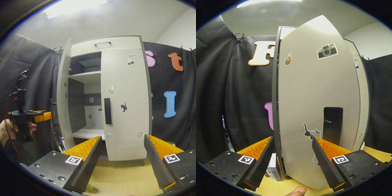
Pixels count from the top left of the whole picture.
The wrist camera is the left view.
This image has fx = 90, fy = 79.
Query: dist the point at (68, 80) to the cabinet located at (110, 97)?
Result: 30.5 centimeters
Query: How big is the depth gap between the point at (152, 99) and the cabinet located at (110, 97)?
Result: 27.4 centimeters
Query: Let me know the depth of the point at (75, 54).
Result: 56.0 centimeters
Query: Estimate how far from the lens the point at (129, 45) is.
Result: 47.0 centimeters
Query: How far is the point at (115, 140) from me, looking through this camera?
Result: 44.6 centimeters
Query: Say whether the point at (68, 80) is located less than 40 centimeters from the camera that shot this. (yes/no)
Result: No
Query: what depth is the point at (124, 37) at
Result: 48.7 centimeters
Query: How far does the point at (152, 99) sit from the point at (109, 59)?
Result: 59.0 centimeters
